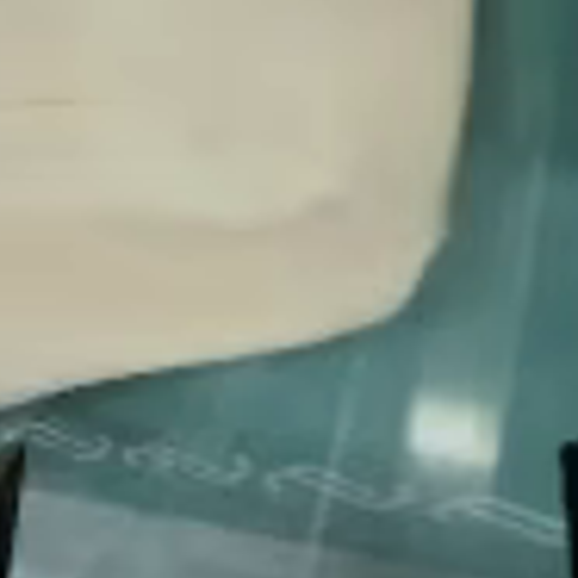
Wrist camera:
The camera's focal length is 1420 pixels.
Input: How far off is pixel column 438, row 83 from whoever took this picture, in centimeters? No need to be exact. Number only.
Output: 17
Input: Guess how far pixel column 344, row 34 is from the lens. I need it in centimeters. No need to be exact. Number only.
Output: 17
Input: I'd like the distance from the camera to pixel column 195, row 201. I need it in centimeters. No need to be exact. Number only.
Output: 20
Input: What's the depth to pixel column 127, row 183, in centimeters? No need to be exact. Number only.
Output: 21
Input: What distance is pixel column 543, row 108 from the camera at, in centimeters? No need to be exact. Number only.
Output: 18
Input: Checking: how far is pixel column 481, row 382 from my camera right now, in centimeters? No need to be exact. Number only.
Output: 22
